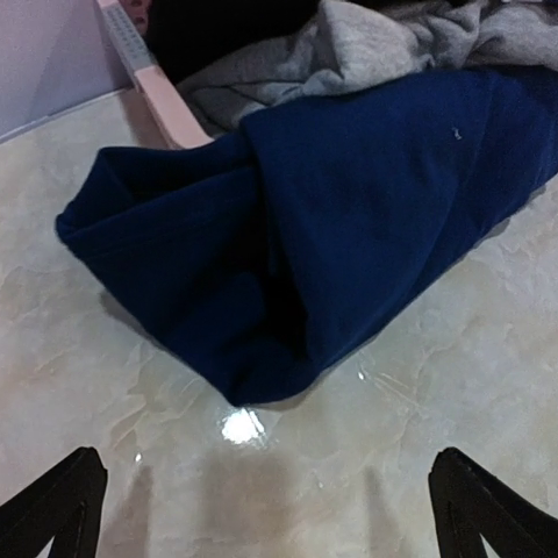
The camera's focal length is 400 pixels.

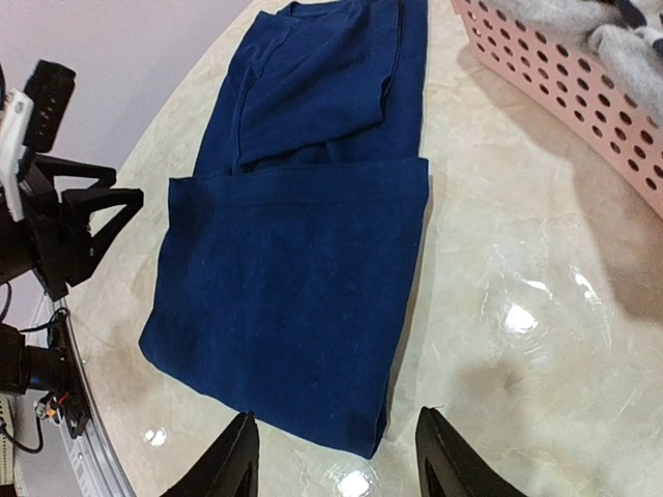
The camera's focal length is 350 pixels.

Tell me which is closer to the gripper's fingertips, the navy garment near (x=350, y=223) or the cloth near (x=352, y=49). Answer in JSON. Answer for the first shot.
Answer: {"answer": "navy garment"}
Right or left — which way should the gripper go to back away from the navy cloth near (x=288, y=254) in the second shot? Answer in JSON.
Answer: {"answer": "right"}
